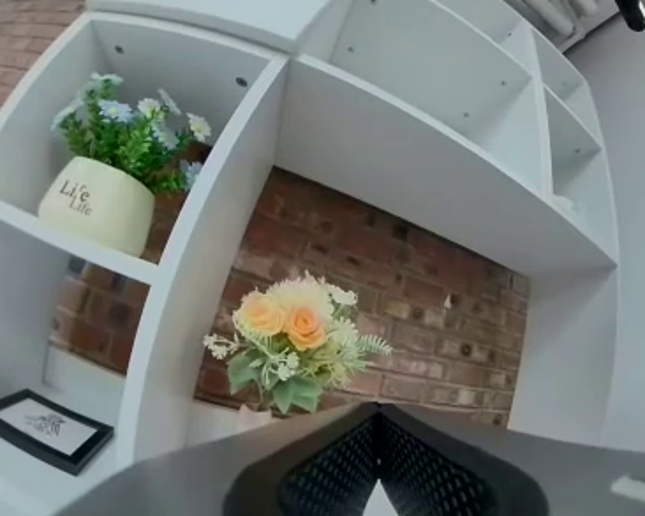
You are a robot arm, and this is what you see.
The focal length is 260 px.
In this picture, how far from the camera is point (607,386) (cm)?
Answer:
28.2 cm.
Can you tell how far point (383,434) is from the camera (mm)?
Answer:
89 mm.
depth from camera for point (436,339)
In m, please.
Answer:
0.565 m.
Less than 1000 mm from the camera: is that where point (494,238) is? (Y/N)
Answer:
Y.
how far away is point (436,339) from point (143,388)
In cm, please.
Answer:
56.9 cm.
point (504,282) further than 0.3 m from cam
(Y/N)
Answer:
Y.
